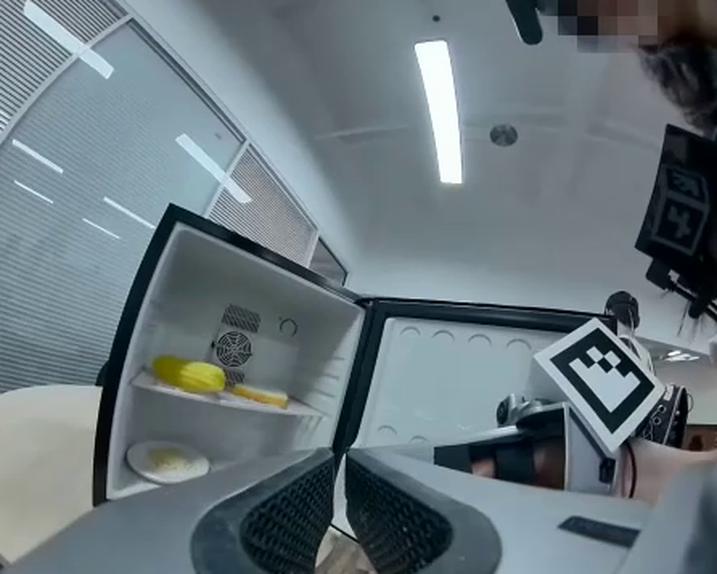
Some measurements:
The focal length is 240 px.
Does the camera see pixel [447, 216] from a shorter distance than pixel [528, 471]? Nope.
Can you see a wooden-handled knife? Nope.
Any corn in view? Yep.
